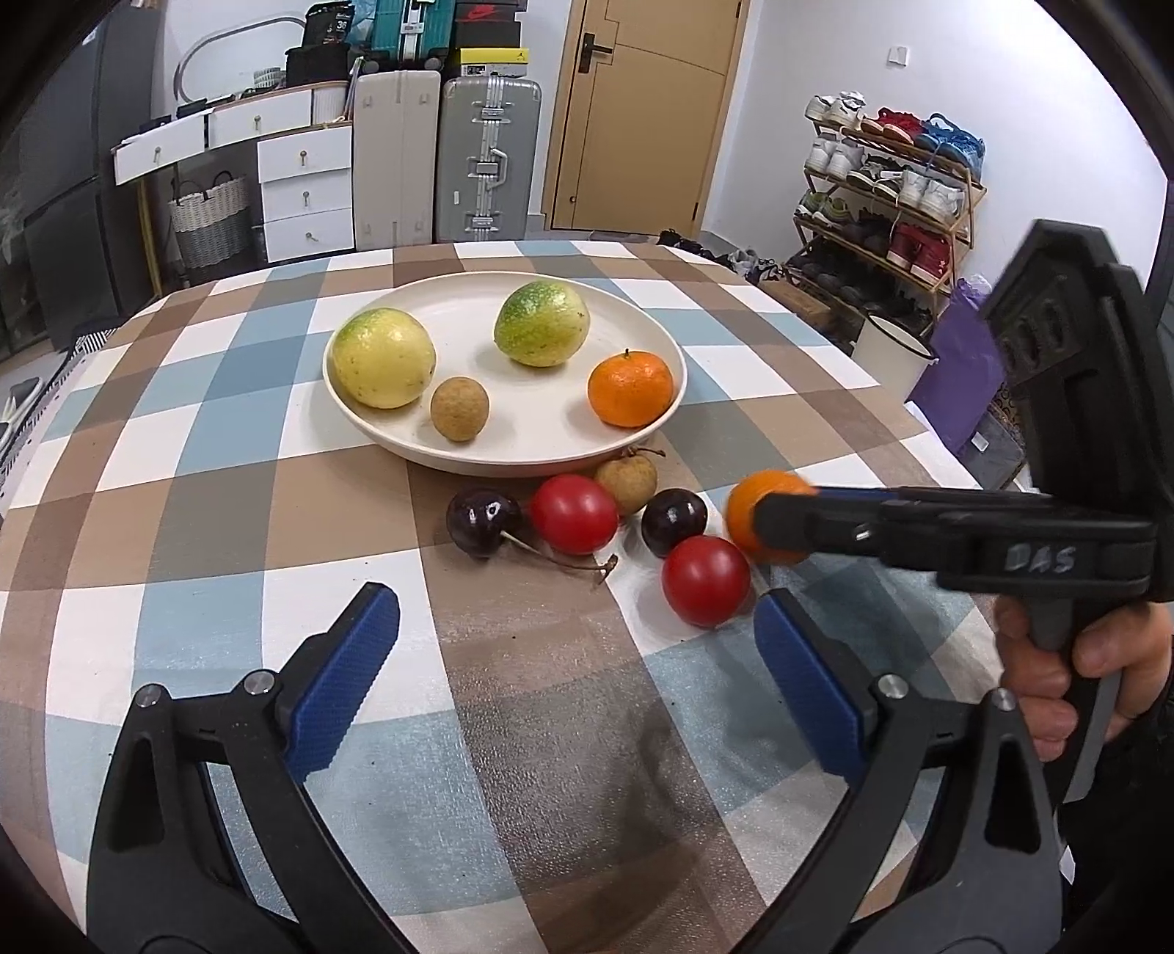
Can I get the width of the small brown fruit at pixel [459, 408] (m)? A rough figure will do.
0.03m
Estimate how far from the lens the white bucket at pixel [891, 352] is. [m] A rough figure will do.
0.98m
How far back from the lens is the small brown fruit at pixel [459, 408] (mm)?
187mm
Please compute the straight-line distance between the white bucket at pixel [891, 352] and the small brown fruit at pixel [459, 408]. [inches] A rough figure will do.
49in
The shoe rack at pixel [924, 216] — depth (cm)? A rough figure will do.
91cm
